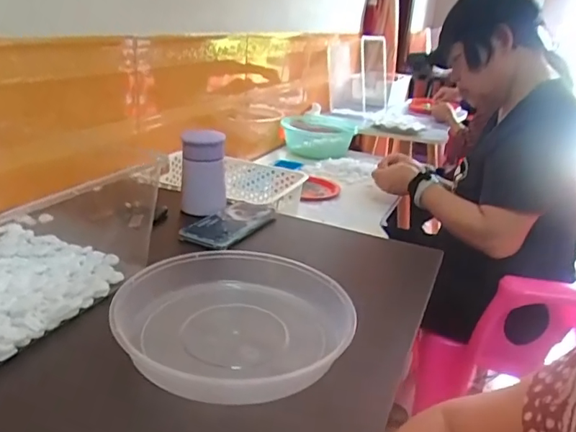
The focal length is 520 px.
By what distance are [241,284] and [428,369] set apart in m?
0.677

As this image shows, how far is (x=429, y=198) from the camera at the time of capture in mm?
1095

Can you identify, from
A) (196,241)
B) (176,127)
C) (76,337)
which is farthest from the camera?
(176,127)

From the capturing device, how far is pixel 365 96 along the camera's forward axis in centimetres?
223.8

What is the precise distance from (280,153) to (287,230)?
0.870 meters

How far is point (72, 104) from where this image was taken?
985 mm

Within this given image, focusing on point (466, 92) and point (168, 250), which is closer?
point (168, 250)

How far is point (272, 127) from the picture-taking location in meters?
1.763

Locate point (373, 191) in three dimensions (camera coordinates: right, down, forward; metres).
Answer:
(0.222, -0.063, 1.348)

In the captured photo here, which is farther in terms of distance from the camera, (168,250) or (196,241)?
(168,250)

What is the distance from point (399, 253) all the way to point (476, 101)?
1.645 feet

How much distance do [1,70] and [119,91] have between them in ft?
0.943

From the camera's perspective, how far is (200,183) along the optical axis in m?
0.863

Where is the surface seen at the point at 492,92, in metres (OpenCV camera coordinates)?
(0.438, -0.265, 1.112)

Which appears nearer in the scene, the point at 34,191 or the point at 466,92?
the point at 34,191

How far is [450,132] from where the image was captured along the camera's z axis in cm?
197.5

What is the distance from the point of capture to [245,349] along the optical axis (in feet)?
1.660

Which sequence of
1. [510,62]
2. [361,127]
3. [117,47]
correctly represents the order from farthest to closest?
[361,127]
[510,62]
[117,47]

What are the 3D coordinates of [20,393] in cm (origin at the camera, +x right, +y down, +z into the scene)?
(-22.5, 14.9, 43.5)

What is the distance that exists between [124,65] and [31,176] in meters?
0.284

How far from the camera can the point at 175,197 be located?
962 mm

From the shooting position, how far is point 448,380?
1.127 m

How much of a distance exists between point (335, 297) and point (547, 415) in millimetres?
304
